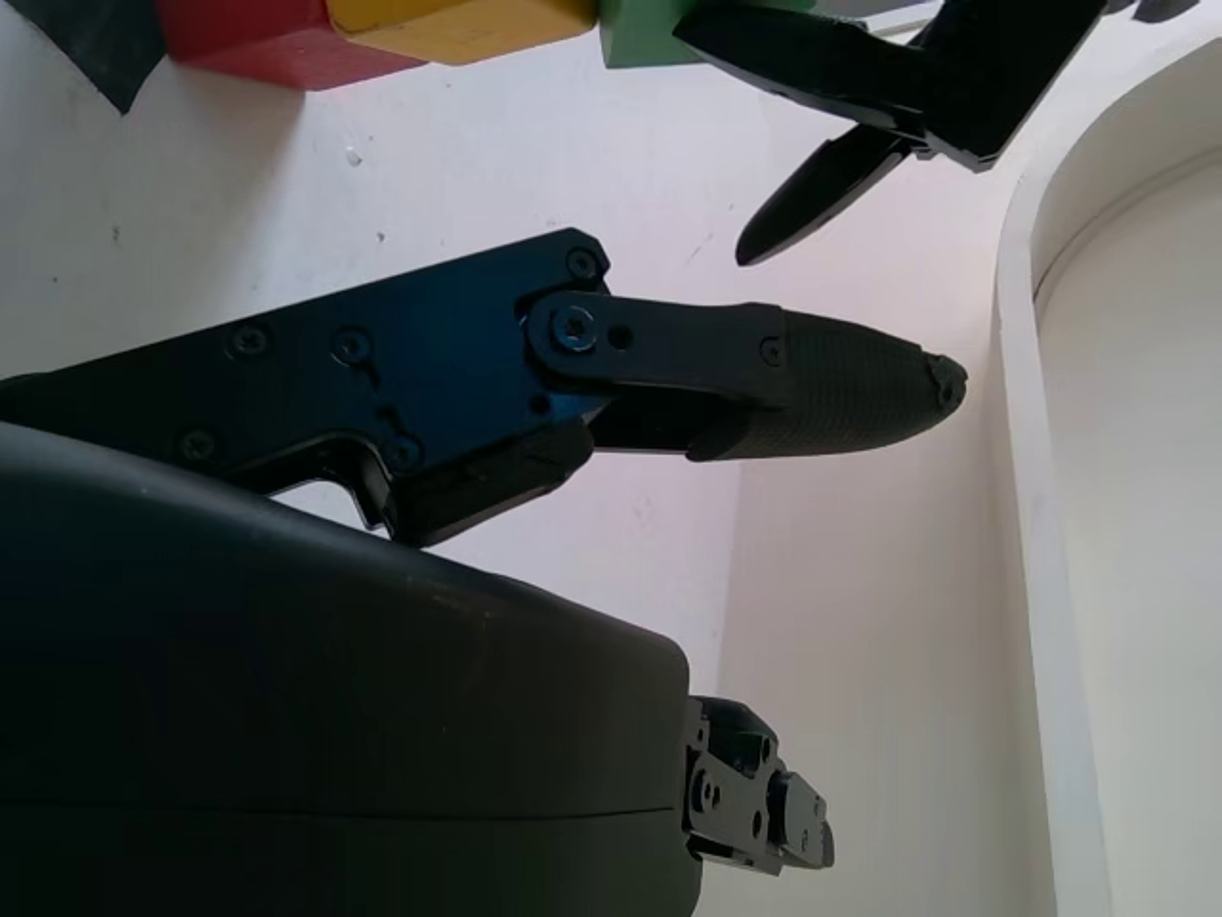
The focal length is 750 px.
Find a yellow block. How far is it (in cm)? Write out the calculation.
Pixel: (426, 29)
Opposite edges: (338, 32), (583, 32)
Size in the image = 583 - 338 = 245 px
True size ≈ 5.5 cm
Distance from the camera = focal length · true size / size in the image = 750 · 5.5 / 245 = 16.8 cm
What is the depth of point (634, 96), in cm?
43.1
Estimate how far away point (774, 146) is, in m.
0.75
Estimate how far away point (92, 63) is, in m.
0.16
